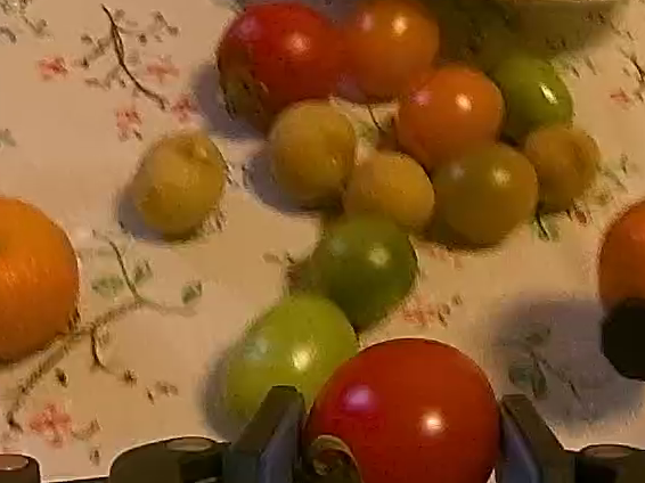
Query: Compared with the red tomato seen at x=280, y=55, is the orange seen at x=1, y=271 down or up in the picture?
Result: down
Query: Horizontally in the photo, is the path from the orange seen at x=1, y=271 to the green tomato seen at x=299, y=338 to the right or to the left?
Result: right
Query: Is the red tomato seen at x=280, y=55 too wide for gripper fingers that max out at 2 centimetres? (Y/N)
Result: Y
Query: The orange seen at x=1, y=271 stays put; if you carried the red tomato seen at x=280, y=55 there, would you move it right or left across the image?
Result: left
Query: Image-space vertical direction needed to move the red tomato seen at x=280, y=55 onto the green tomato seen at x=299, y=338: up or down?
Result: down
